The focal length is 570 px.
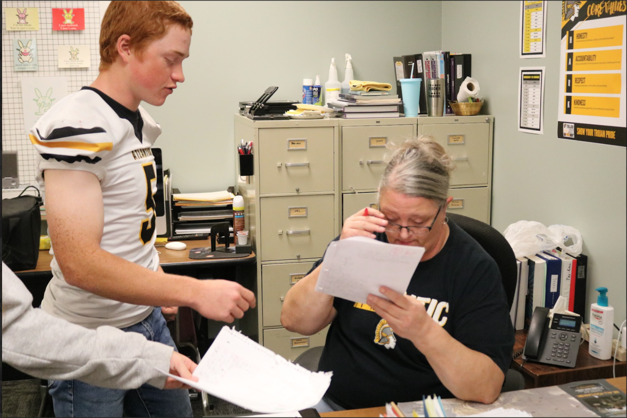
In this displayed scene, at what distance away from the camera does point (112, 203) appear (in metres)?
1.34

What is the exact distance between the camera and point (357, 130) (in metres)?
2.81

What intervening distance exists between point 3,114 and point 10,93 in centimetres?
12

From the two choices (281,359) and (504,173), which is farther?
(504,173)

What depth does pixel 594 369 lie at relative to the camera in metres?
1.97

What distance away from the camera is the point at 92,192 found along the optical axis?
4.09ft

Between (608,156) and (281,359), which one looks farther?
(608,156)

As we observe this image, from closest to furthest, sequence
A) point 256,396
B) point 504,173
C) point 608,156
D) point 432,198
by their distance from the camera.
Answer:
point 256,396, point 432,198, point 608,156, point 504,173

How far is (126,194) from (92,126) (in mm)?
183

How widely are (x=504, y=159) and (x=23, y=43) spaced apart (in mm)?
2544

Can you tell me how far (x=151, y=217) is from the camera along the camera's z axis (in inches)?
58.5

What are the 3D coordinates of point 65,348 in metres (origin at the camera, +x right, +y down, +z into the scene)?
(-0.49, 0.28, 1.12)

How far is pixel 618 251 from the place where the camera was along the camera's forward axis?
206 cm

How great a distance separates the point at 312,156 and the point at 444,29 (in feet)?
4.33

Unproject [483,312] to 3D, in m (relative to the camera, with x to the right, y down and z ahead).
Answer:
(0.42, 0.25, 1.39)

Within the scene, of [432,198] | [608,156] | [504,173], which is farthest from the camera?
[504,173]

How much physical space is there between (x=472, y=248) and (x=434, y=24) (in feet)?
7.56

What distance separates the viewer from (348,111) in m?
2.83

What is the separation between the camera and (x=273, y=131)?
271 centimetres

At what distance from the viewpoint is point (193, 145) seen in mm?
3273

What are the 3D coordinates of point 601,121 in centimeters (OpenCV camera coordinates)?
(108, -33, 213)

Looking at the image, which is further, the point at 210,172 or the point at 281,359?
the point at 210,172

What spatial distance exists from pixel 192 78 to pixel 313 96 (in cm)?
69
